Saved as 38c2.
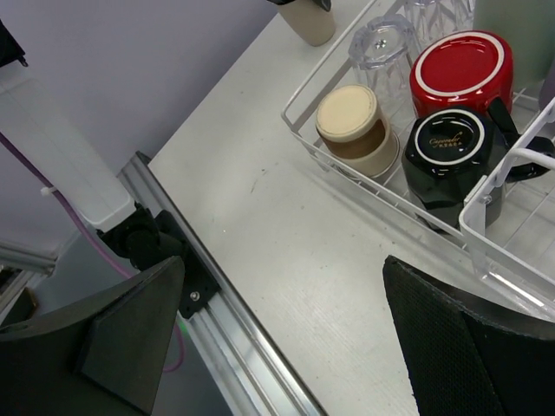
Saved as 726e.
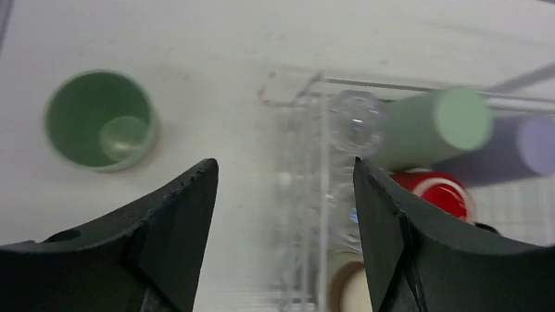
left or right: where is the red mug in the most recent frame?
Right.
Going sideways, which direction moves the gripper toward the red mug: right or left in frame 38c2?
Right.
